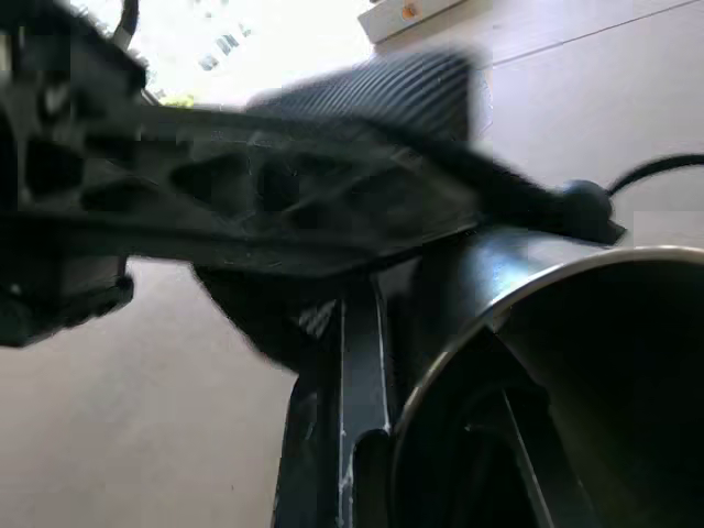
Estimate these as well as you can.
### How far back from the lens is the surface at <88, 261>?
74 millimeters

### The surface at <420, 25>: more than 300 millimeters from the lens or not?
yes

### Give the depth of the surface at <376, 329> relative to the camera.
67 millimeters

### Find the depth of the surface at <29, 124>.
65 millimeters

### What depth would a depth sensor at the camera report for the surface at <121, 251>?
68 millimeters

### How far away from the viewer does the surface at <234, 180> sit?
66 millimeters

